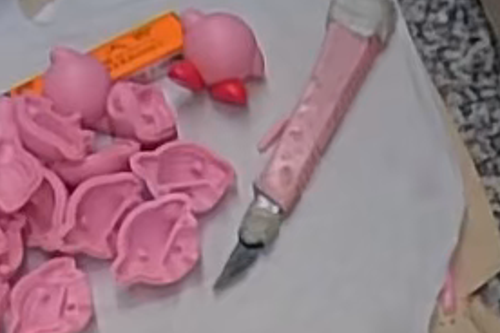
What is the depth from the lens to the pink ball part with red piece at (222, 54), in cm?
41.9
